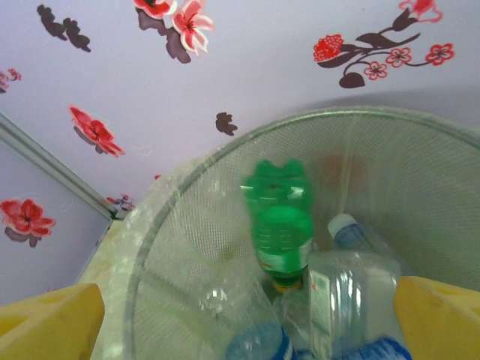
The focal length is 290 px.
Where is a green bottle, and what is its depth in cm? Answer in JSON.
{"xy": [279, 194], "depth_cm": 24.8}
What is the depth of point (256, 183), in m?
0.256
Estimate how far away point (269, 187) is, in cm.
25.1
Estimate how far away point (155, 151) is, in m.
0.514
